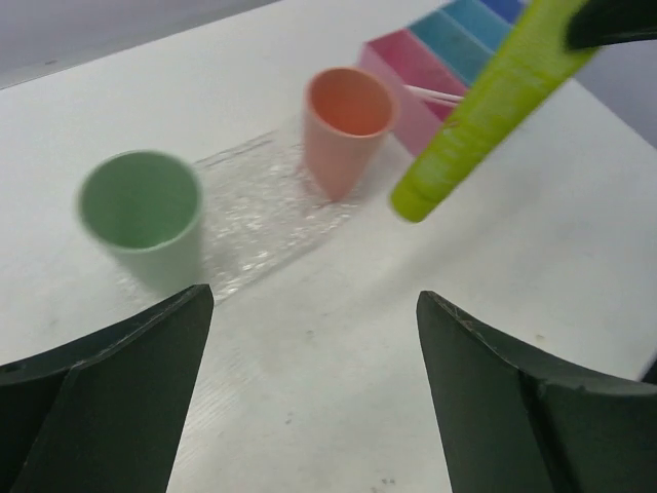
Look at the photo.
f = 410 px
What's farther from the viewpoint: the pale green cup at (140, 200) or the lime-green tube at (532, 62)?
A) the lime-green tube
B) the pale green cup

B)

Could you tell me the width of the pale green cup at (140, 200)?
A) 55 millimeters
B) 38 millimeters
C) 80 millimeters
D) 117 millimeters

C)

